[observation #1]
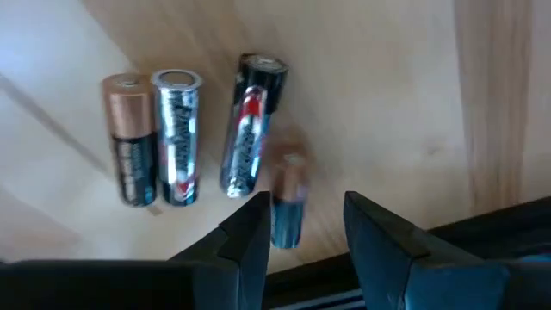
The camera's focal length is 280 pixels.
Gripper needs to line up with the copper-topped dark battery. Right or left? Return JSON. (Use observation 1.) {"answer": "left"}
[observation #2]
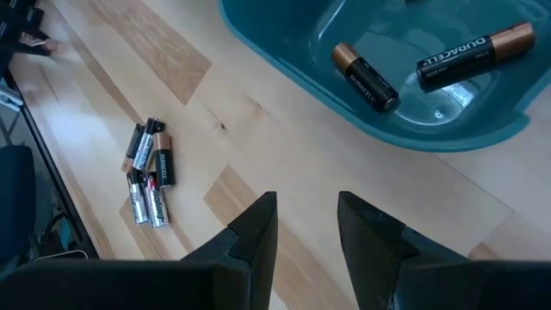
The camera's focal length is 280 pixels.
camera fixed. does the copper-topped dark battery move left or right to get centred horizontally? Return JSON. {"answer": "left"}
